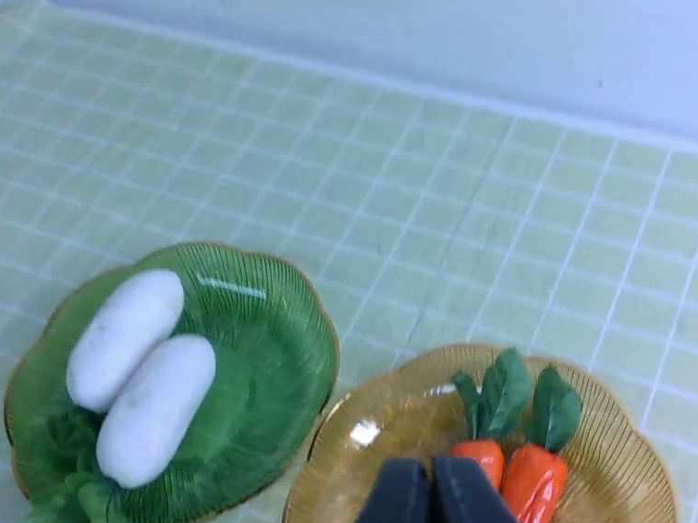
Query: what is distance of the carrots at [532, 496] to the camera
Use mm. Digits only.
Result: 548
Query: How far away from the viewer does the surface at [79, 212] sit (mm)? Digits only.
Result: 883
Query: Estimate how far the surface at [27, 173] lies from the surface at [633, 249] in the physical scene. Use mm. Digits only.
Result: 641
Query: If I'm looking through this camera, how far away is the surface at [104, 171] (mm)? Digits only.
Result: 921
